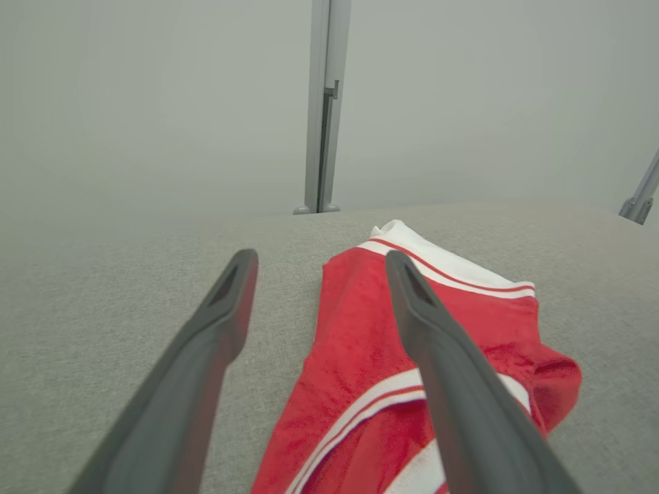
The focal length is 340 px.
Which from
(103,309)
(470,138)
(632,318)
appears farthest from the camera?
(470,138)

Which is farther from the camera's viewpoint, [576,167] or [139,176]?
[576,167]

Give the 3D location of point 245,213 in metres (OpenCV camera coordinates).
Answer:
(-0.173, -0.068, 0.696)

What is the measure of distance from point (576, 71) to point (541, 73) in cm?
10.5

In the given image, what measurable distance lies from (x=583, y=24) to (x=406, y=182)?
518 millimetres

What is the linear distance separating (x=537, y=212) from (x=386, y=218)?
0.801 ft

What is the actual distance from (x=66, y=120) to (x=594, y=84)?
1.117m

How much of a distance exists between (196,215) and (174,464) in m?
0.658

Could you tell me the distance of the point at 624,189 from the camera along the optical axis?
1.016 meters

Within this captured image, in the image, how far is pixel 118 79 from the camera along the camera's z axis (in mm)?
519

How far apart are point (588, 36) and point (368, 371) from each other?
948mm

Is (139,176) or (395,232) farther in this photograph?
(139,176)

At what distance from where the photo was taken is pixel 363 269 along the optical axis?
0.759 feet

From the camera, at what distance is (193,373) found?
0.070m

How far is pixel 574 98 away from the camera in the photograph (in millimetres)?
787

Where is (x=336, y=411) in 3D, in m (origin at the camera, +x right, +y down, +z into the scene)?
(0.004, 0.080, 0.165)

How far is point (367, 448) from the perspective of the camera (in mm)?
148

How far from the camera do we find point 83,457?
0.165m

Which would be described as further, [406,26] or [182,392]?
[406,26]

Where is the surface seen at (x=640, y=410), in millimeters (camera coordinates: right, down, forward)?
(204, 108, 211)

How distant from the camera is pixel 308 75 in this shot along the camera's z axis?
0.602 meters

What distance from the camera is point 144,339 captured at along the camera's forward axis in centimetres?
23.0

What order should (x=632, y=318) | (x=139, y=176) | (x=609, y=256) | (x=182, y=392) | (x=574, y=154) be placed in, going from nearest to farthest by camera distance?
1. (x=182, y=392)
2. (x=632, y=318)
3. (x=609, y=256)
4. (x=139, y=176)
5. (x=574, y=154)
